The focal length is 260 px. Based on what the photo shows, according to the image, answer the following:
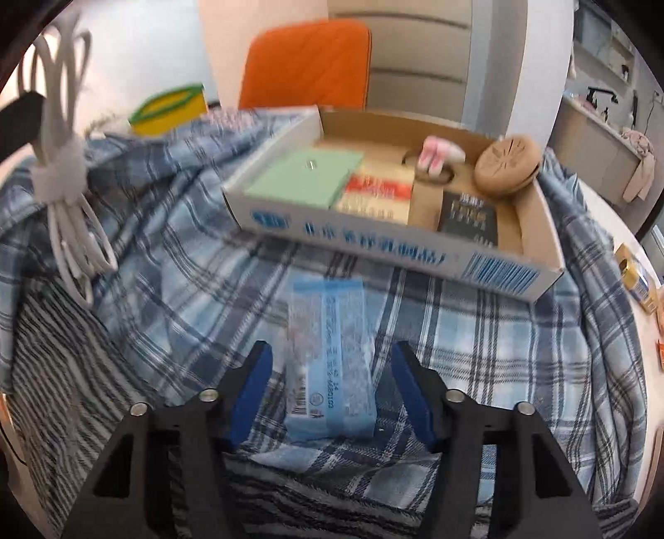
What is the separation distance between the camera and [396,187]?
18.0 centimetres

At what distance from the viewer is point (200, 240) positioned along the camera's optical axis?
0.650 ft

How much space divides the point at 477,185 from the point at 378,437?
236 mm

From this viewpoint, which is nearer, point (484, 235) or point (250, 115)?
point (484, 235)

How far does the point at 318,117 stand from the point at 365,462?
0.327 meters

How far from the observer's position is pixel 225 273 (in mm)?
175

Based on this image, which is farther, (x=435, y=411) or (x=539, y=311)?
(x=539, y=311)

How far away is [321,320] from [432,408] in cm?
6.8

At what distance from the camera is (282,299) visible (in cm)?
16.1

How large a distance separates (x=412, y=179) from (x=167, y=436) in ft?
0.713

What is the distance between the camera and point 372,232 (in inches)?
5.85

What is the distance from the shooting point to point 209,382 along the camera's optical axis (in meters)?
0.127

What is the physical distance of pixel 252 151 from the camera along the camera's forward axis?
0.921ft

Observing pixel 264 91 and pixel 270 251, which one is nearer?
pixel 270 251

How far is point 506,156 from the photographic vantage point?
18.2cm

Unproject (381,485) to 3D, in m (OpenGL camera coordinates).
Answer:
(0.025, -0.103, -0.094)

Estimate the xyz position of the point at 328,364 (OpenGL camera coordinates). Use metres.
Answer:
(-0.001, -0.038, -0.111)
